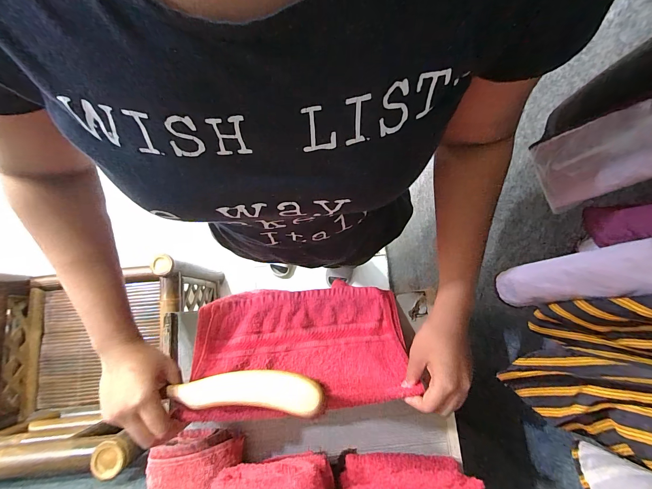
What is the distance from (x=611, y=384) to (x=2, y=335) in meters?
1.355

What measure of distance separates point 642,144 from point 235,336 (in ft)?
1.449

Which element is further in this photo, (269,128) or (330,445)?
(330,445)

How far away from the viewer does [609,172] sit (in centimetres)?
21.3

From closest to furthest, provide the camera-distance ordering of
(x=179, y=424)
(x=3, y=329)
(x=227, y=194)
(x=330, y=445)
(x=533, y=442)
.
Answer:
(x=227, y=194) → (x=179, y=424) → (x=330, y=445) → (x=533, y=442) → (x=3, y=329)

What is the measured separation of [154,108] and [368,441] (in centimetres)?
45.2

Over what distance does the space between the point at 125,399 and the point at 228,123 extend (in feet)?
1.006

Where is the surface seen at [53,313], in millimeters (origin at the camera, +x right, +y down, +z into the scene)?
(-871, 222, 967)

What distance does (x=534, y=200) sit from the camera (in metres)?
0.443

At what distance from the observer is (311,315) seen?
43.9cm

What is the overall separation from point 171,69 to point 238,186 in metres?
0.079

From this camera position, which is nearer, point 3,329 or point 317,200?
point 317,200

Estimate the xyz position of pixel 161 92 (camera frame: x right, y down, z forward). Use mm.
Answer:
(-84, -77, 154)

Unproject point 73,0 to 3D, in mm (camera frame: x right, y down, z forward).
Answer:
(-105, -102, 126)

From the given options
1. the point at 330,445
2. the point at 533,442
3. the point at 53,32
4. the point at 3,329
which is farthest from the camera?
the point at 3,329

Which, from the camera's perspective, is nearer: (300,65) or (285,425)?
(300,65)

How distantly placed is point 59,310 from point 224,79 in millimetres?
1202

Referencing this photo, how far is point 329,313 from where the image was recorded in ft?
1.434

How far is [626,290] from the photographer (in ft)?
0.740

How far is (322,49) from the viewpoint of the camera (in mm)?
147

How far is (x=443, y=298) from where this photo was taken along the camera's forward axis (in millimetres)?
352

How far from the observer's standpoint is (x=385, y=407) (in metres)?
0.428

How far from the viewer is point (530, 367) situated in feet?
0.968
